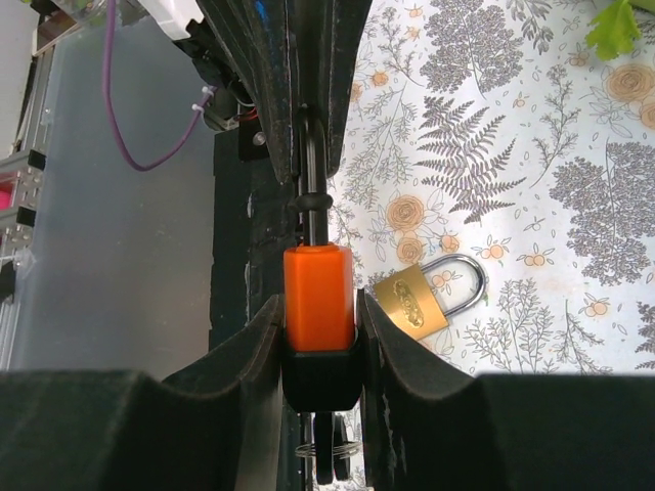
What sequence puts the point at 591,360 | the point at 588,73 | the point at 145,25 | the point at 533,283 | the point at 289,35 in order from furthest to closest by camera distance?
the point at 145,25, the point at 588,73, the point at 533,283, the point at 591,360, the point at 289,35

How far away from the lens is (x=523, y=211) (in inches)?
14.80

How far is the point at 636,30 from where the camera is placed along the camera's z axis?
324 mm

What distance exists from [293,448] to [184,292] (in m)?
0.234

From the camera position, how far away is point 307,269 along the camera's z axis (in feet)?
0.343

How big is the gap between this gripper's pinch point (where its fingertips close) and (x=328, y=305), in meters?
0.045

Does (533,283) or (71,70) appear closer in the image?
(533,283)

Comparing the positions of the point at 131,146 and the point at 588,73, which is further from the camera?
the point at 131,146

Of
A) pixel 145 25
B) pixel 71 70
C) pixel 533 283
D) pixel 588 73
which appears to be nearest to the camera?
pixel 533 283

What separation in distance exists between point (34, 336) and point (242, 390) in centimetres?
70.3

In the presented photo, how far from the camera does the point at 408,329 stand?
374 millimetres

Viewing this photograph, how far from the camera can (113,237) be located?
23.28 inches

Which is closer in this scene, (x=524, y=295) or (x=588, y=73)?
(x=524, y=295)

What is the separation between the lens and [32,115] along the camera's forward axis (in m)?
0.771

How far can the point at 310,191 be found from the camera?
11.3 cm

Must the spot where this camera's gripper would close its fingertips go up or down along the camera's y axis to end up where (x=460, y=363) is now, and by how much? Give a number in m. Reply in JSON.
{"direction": "down", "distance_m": 0.084}

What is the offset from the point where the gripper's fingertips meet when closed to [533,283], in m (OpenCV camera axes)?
(0.186, 0.011, 0.209)

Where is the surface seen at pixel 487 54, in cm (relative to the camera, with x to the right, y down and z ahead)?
(17.2, -21.1, 43.0)

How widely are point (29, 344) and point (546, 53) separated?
2.583 ft

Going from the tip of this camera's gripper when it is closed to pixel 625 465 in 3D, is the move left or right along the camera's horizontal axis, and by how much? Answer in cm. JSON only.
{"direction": "right", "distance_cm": 2.4}

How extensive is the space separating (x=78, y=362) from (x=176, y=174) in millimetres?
297

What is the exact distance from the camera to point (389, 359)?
86 mm

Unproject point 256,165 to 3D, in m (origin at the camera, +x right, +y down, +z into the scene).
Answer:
(-0.092, -0.109, 0.518)

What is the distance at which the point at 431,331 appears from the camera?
36.9 cm

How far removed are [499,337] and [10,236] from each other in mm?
784

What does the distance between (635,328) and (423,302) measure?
169 millimetres

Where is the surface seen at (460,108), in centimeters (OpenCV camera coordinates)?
(14.1, -15.0, 42.6)
